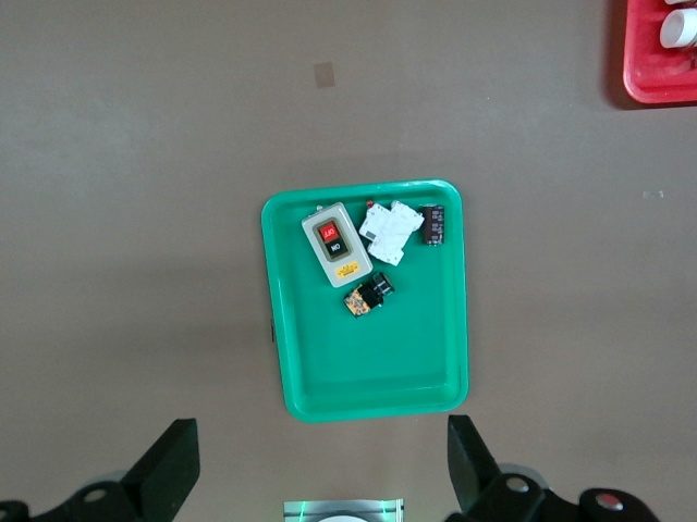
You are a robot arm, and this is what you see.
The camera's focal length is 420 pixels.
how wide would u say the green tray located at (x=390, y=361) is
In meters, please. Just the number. 0.265
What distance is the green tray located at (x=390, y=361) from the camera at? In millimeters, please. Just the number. 620
